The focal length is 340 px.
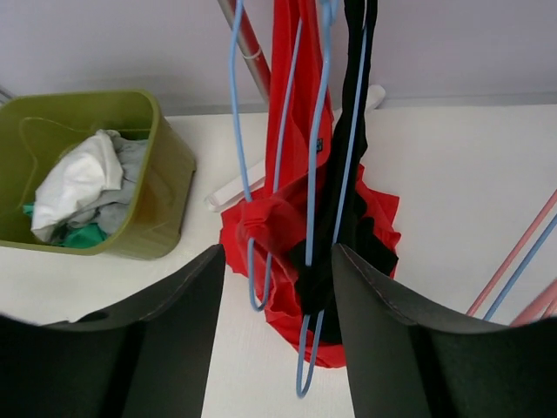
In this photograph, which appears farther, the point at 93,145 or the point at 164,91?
the point at 164,91

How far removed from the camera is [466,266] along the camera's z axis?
494 mm

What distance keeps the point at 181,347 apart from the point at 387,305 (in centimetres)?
5.5

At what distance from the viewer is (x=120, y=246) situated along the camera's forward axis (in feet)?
1.606

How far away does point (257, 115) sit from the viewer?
2.210ft

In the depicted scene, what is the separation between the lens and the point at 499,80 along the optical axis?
1.767ft

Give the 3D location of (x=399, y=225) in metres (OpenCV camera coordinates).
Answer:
(0.191, 0.019, 0.537)

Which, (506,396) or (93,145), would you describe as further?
(93,145)

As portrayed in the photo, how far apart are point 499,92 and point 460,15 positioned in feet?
0.612

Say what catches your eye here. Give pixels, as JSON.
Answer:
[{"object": "thin blue hanger", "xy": [312, 157]}]

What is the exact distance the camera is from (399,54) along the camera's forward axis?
1.715 ft

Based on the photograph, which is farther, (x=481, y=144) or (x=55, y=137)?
(x=55, y=137)

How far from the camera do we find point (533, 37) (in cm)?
46.0

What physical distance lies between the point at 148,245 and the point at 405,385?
53.6cm

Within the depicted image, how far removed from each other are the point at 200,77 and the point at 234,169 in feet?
0.614

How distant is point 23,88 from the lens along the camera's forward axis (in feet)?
2.541

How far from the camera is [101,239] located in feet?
1.888

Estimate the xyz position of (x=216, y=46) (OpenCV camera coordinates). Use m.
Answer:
(-0.105, -0.277, 0.561)
